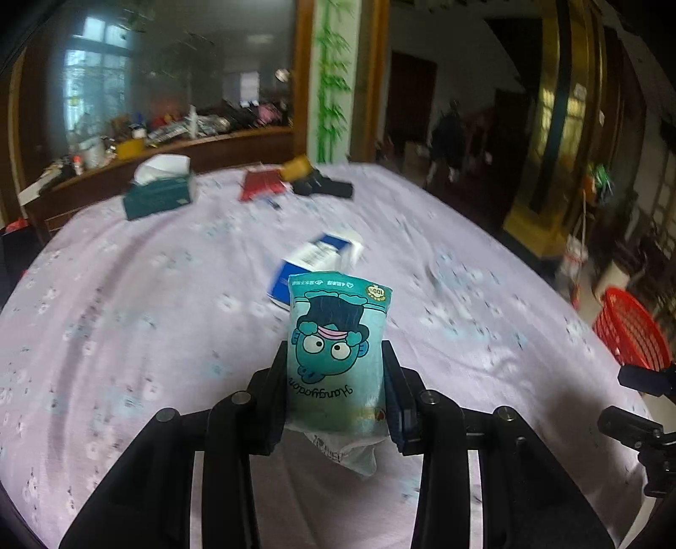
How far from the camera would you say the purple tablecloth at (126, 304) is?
8.4 in.
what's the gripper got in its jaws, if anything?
a teal pack with a cartoon face
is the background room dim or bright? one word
Dim
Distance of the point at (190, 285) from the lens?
9.8 in.
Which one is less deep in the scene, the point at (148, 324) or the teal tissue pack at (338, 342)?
The teal tissue pack at (338, 342).
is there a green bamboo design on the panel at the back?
Yes, there's a green bamboo design on it.
